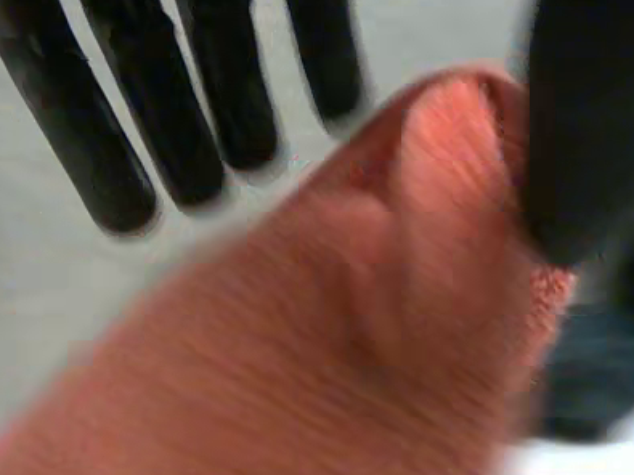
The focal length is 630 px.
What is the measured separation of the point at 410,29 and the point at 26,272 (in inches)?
31.64

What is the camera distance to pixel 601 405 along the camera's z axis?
19.70 inches

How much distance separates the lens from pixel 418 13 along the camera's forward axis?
3.828 feet

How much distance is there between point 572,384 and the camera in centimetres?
51.1

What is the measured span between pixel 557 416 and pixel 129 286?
474mm

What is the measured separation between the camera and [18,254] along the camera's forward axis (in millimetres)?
638

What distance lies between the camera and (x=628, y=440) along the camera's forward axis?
47.9 centimetres

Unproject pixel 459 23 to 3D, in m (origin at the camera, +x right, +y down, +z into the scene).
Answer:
(0.286, -0.430, 1.272)

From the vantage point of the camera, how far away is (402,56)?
1125mm

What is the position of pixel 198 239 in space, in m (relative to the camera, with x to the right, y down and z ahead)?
(-0.151, 0.003, 0.799)

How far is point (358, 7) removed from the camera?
1.045m

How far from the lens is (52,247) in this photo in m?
0.662

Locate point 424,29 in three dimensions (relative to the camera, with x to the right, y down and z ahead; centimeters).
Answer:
(20.0, -38.8, 118.2)

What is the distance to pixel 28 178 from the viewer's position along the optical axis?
647 millimetres

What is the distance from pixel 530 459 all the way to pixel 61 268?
1.626 ft
